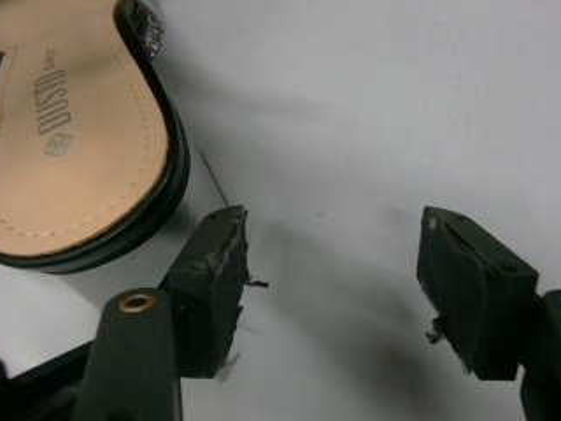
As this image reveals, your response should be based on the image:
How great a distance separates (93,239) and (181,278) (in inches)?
1.08

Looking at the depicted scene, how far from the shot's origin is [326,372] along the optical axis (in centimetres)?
11.6

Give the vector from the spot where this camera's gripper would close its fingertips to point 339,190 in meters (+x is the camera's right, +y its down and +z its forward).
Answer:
(0.008, -0.016, 0.029)

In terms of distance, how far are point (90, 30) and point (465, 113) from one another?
142 millimetres

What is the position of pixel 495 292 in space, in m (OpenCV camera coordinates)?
(0.039, 0.015, 0.066)

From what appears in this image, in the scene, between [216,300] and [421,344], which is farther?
[421,344]

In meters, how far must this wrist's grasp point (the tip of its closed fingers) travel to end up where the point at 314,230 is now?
0.024

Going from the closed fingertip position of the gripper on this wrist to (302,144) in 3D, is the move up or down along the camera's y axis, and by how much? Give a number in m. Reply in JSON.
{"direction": "up", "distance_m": 0.035}

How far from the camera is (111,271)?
3.68 inches

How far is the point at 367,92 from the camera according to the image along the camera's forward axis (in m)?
0.158

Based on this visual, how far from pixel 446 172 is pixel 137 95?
0.351 feet

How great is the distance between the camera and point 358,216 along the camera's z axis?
0.444 ft

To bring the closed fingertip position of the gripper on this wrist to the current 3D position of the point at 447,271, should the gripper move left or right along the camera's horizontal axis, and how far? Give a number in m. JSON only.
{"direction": "right", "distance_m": 0.023}

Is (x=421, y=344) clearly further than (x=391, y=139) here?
No

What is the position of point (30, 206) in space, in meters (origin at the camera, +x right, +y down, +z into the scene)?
(-0.057, -0.001, 0.089)

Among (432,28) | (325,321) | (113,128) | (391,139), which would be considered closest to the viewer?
(113,128)

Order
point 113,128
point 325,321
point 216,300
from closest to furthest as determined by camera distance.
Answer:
point 216,300
point 113,128
point 325,321

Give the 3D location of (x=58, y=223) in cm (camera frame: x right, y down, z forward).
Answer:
(-4.8, 0.3, 8.5)

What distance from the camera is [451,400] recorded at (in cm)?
10.8

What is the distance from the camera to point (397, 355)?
115 millimetres

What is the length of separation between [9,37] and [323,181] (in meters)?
0.155

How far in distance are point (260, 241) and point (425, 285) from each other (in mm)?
60

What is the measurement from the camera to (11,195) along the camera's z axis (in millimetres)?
91

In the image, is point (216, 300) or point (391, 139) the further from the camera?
point (391, 139)

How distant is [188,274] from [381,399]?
7.7cm

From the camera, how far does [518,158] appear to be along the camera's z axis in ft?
0.450

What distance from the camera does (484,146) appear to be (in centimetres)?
14.1
